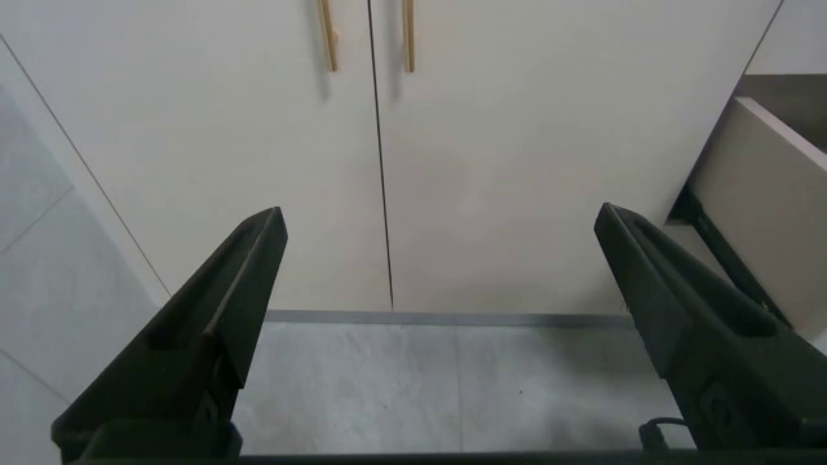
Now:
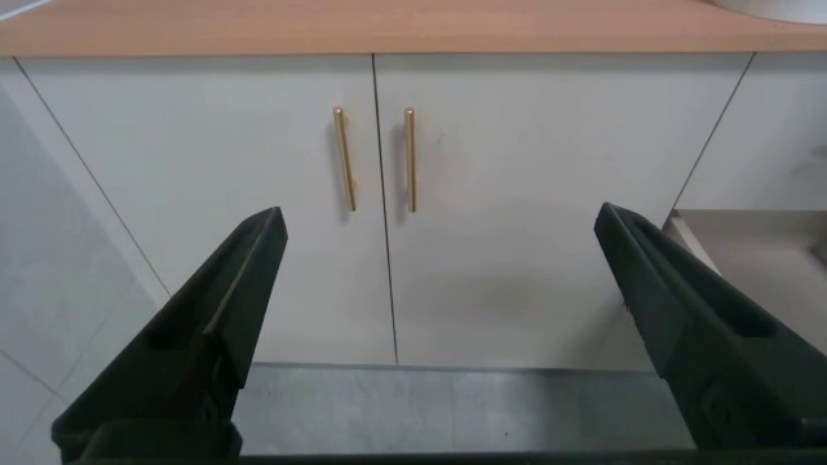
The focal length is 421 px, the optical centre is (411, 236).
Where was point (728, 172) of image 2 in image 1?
out of view
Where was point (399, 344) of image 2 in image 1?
[396, 281]
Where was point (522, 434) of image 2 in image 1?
[539, 394]
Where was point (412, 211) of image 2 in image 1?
[410, 72]
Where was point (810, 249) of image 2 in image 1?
out of view
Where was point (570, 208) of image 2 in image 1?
[608, 75]
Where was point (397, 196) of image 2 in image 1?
[390, 57]
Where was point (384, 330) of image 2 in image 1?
[377, 261]
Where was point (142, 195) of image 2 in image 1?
[71, 61]
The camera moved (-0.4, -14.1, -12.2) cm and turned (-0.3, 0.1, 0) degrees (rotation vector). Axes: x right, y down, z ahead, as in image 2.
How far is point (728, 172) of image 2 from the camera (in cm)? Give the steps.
Same point in image 1: out of view, so can't triangulate
Depth by eye ≈ 53.7 cm
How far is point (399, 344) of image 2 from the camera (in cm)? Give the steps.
Same point in image 1: (396, 281)
Lens distortion: small
Corrected for the turn = (396, 281) rotated by (0.3, -0.1, 0) degrees = (395, 279)
Shift in y = 279 − 344 = -65 px
Pixels from centre = 279 − 236 = 43 px
Depth = (focal length × move down − pixels from centre × move ahead) / shift = (421 × (-14.1) − 43 × (-12.2)) / (-65) = (-5936.1 − (-524.6)) / (-65) = -5411.5 / (-65) = 83.3 cm
